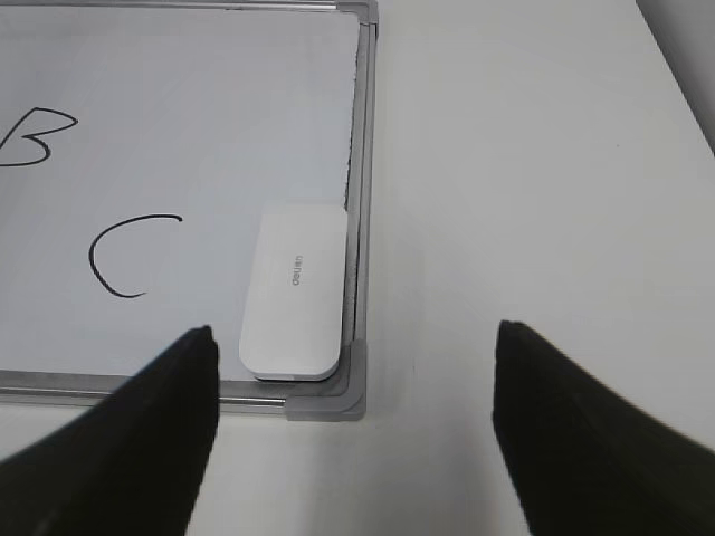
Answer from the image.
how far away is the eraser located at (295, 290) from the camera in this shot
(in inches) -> 14.5 in.
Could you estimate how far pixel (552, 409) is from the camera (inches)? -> 3.6 in.
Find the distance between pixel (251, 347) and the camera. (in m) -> 0.340 m.
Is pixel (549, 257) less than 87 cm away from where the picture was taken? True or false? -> True.
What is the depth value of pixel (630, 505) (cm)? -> 6.9 cm.
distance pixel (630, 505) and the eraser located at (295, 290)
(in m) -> 0.311 m.
